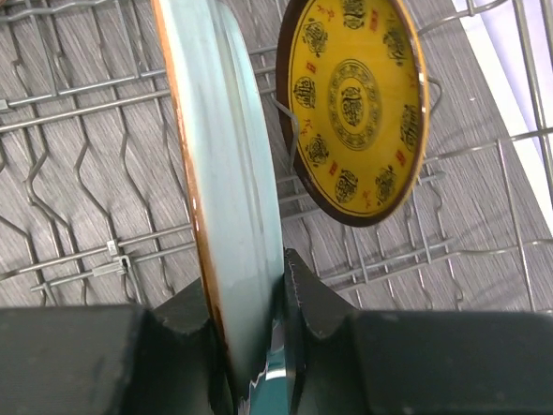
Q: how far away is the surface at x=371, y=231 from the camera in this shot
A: 30.7 centimetres
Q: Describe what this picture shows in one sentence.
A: A dark gripper holds a pale blue-green plate with a brown rim over a metal wire dish rack, where a yellow patterned plate with a dark brown edge also stands.
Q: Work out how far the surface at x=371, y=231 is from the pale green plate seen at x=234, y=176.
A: 24.2 centimetres
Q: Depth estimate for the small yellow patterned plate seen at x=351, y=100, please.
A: 22.3 centimetres
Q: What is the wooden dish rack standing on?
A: The rack is metal wire, not wooden; it's on a greyish surface.
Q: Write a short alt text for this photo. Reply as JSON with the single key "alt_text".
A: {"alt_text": "A gripper holding a pale plate above a wire dish rack with a yellow patterned plate in it"}
